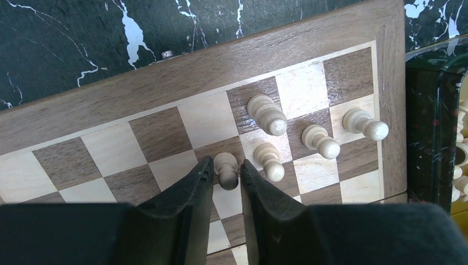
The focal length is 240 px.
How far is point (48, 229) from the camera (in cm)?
3.1
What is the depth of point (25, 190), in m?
0.150
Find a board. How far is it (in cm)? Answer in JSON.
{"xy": [101, 143], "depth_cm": 14.5}
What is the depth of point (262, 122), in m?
0.116
